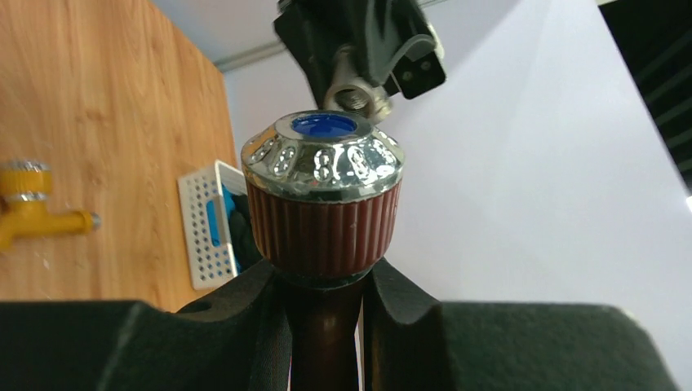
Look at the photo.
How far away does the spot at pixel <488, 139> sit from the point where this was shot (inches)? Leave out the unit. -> 31.7
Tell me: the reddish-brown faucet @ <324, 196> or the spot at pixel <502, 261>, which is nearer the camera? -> reddish-brown faucet @ <324, 196>
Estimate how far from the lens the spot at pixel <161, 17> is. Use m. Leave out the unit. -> 0.704
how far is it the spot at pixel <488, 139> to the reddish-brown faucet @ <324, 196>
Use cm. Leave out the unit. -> 81.7
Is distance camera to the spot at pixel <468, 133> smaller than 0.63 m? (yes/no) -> No.
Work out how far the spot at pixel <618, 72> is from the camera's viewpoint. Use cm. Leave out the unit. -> 78.1
